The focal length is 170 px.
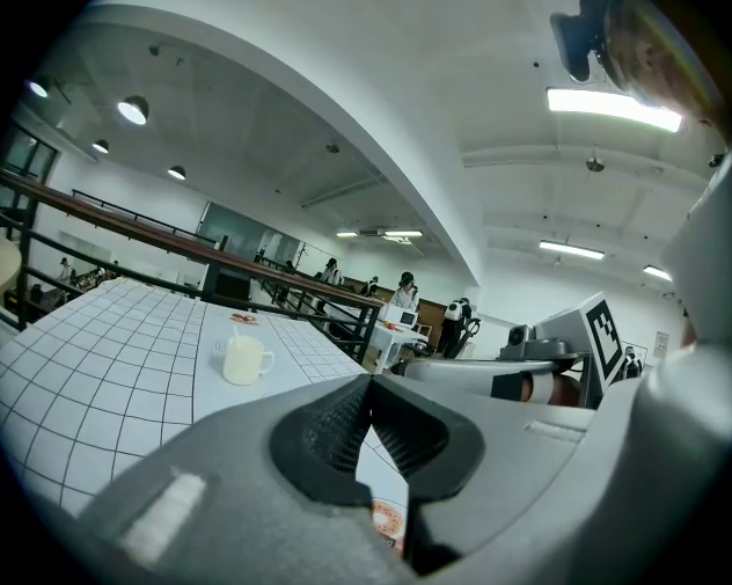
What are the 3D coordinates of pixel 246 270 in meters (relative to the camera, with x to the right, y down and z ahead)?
(-0.619, -0.114, 0.799)

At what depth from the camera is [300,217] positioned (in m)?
5.436

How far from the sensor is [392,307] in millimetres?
2184

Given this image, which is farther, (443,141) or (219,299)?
(443,141)

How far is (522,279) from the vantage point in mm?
3366

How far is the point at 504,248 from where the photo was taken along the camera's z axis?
12.159 ft

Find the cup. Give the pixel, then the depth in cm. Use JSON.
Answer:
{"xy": [243, 358], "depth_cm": 31.9}

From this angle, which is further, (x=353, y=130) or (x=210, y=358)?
(x=353, y=130)

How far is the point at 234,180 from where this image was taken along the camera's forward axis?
382.1cm

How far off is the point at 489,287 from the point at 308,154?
17.171 ft

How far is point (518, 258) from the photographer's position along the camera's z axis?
351.0cm

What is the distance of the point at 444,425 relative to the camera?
5.6 centimetres

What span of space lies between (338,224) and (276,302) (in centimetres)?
372.8

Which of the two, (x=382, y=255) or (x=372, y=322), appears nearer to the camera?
(x=372, y=322)

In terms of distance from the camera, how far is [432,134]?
60.90 inches

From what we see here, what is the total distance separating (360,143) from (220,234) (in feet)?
18.134

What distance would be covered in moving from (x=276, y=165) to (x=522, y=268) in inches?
266.06

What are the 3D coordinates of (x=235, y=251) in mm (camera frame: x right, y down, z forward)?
(-4167, -1299, 4784)
